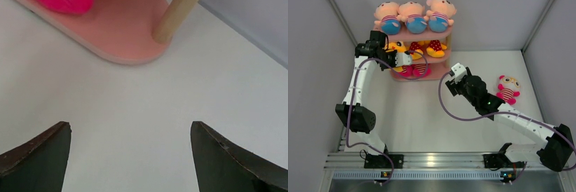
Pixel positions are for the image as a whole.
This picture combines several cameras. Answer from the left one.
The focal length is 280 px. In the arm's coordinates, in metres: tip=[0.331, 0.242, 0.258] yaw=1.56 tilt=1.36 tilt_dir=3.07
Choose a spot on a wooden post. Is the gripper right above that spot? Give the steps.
Wooden post: at (183, 6)
Going straight down, the gripper lands at: (76, 187)
Offset right in the picture ≈ 0.106 m
Offset up in the picture ≈ 0.222 m
Picture right, in the arm's axes = (cos(yaw), sin(yaw)) = (cos(1.56), sin(1.56)) = (0.011, 1.000)
Picture up, in the arm's axes = (-sin(yaw), cos(yaw)) = (-1.000, 0.011)
Move = offset right × picture right + offset up × picture up = 0.106 × (0.011, 1.000) + 0.222 × (-1.000, 0.011) = (-0.221, 0.108) m
Target = tip + move = (0.331, 0.242) + (-0.221, 0.108) = (0.110, 0.350) m
Length of the move = √((-0.221)² + 0.108²) = 0.246 m
Lined up (within 0.02 m)? 0.246 ≥ 0.02, so no
